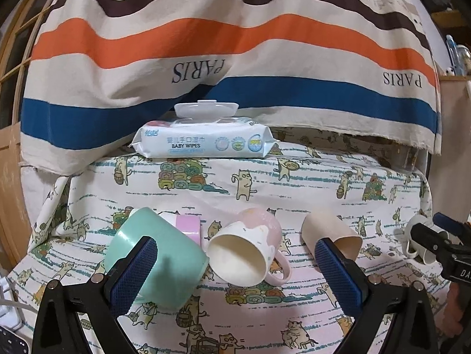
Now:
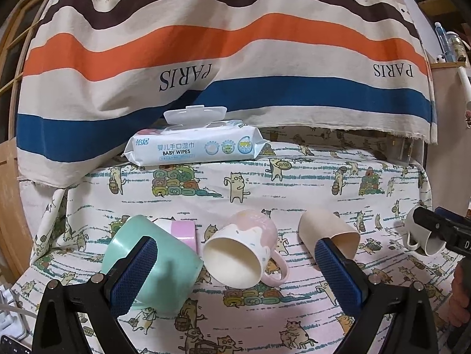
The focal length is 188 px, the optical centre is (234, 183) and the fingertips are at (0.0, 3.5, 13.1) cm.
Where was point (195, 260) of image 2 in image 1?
[200, 256]
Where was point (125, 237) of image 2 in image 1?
[130, 229]
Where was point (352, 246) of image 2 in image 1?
[354, 250]
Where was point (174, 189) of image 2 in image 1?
[180, 183]
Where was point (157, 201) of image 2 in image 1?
[163, 194]
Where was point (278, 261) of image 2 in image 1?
[281, 261]
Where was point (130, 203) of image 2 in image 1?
[134, 195]
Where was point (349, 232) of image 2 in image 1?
[352, 236]
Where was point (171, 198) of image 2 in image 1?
[177, 191]
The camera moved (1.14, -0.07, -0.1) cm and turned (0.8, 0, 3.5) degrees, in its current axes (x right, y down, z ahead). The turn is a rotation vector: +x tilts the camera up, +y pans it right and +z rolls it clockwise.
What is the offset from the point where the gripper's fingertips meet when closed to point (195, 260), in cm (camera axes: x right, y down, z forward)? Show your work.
Match in image 1: (200, 256)
Lens distortion: too large to triangulate
Depth ≈ 18.1 cm
Right of the camera ≈ -4.1 cm
Down from the camera ≈ 7.9 cm
Offset = (right, down, depth) - fingertips = (-4.1, 7.9, 18.1) - (0.0, 3.5, 13.1) = (-4.1, 4.4, 5.0) cm
Between the fingers? no
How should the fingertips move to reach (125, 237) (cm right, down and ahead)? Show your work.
Match in image 1: (130, 229)
Lens distortion: too large to triangulate
Depth ≈ 15.1 cm
Right of the camera ≈ -10.3 cm
Down from the camera ≈ 5.1 cm
Offset = (right, down, depth) - fingertips = (-10.3, 5.1, 15.1) - (0.0, 3.5, 13.1) = (-10.3, 1.6, 2.0) cm
Between the fingers? no
